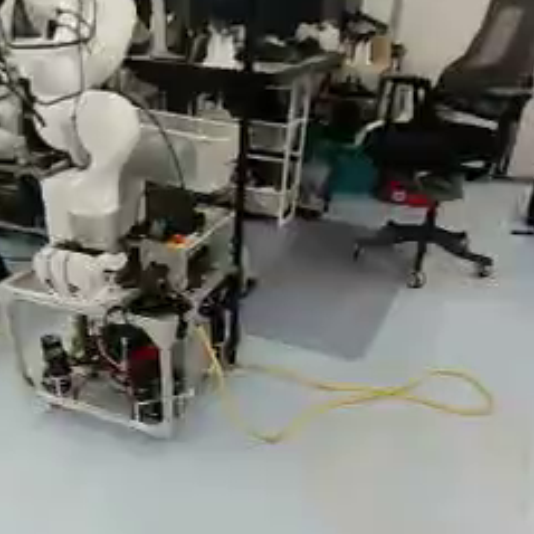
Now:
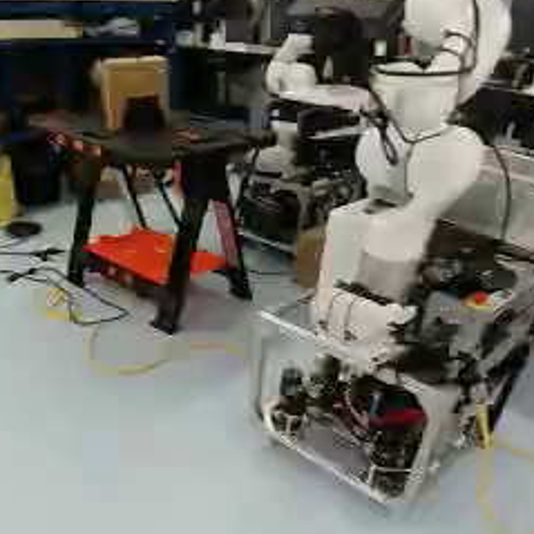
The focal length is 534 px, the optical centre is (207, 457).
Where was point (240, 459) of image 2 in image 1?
[24, 430]
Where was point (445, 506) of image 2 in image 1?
[206, 423]
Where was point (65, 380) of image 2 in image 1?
out of view
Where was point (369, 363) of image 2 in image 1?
[101, 310]
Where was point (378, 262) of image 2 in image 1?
[84, 219]
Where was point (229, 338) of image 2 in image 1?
out of view
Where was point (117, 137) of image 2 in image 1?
out of view
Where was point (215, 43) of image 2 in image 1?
out of view
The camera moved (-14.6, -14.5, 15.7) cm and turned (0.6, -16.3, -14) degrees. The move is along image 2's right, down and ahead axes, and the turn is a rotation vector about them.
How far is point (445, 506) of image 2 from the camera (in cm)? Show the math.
Same point in image 1: (206, 423)
Lens distortion: small
With the camera's turn undone = (206, 423) rotated by (-0.6, 16.3, 14) degrees = (369, 447)
Disparity in x = 369 - 445 = -76 px
Pixels from centre = 369 - 207 = 162 px
Depth = (focal length * move right - pixels from centre * move ahead) / disparity = (534 * (-14.6) - 162 * 15.7) / (-76) = (-7796.4 - 2543.4) / (-76) = -10339.8 / (-76) = 136.0 cm
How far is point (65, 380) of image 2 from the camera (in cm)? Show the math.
Same point in image 1: out of view, so can't triangulate
Depth by eye ~ 179.6 cm
